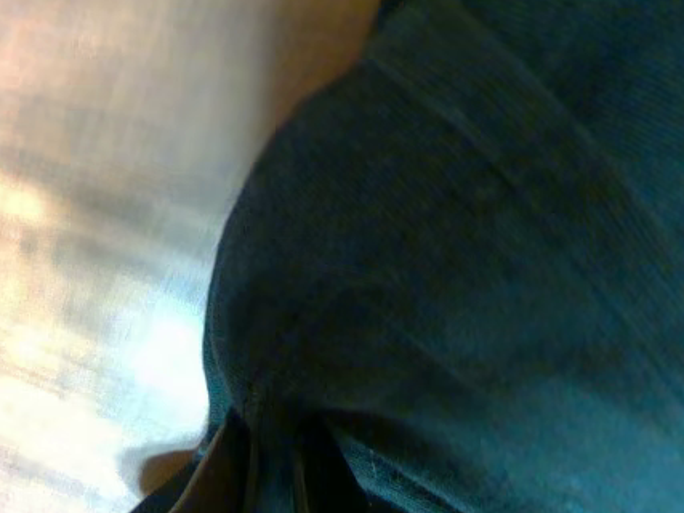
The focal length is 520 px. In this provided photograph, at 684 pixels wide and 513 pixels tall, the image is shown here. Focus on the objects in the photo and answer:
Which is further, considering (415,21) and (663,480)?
(663,480)

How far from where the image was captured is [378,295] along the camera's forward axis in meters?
0.089

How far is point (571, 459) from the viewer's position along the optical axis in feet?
0.328

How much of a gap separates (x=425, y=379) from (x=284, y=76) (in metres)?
0.056

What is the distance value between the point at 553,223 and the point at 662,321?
2.5cm

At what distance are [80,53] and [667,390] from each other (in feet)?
0.352

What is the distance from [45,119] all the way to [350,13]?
0.156 ft

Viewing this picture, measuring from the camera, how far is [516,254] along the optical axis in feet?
0.281

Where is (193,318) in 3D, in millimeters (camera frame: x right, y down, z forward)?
(-26, 11, 88)

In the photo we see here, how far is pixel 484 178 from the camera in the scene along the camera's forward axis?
0.267ft

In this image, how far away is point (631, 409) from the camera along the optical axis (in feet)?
0.314

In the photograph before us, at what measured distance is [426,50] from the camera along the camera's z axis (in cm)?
7.3

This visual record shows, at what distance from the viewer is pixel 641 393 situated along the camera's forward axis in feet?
0.310

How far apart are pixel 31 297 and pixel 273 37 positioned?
0.064m

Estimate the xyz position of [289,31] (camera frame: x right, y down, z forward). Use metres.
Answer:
(-0.007, -0.029, 0.066)

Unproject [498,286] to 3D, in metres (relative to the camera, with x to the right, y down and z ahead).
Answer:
(0.025, 0.005, 0.088)

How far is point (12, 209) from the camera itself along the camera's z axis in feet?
0.264

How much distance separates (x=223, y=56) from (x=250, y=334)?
4.6cm

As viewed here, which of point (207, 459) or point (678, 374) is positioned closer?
point (207, 459)

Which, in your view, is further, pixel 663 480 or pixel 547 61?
pixel 663 480

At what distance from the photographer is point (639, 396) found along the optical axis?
3.73 inches
